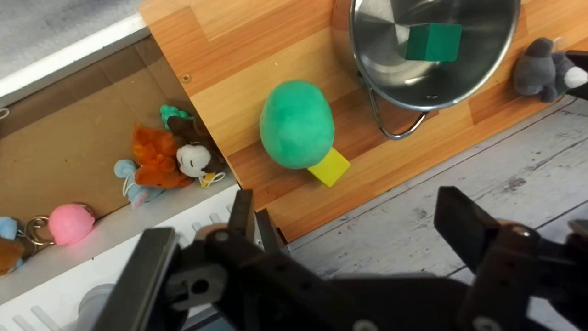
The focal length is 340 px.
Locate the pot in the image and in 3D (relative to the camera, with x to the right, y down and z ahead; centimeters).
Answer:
(482, 64), at (14.2, -7.7, 25.4)

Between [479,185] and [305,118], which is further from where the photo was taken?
[479,185]

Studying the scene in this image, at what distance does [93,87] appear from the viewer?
1.123ft

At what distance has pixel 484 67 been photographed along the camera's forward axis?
0.252 metres

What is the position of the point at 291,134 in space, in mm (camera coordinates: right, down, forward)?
(-2, -23, 240)

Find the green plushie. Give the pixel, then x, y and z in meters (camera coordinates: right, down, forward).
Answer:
[296,122], at (0.002, -0.031, 0.238)

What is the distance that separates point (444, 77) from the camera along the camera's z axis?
27.4cm

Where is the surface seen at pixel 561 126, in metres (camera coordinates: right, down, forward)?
(0.240, -0.036, 0.303)

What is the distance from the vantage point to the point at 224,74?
275 mm

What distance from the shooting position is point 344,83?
29.5 cm

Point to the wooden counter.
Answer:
(247, 60)

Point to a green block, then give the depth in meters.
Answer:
(433, 42), 0.259 meters

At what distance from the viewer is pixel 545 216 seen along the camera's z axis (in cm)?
23.3

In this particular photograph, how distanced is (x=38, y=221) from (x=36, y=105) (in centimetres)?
13.4

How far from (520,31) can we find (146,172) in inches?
14.92

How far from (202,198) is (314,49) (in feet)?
0.557

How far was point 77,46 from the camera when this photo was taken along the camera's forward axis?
0.867 ft

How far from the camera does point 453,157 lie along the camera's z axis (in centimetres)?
33.4

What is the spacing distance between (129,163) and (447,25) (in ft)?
1.124

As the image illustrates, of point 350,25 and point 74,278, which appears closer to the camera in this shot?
point 350,25

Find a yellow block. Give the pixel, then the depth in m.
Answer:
(330,168), 0.290 m

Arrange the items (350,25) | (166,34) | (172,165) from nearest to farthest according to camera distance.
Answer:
1. (350,25)
2. (166,34)
3. (172,165)
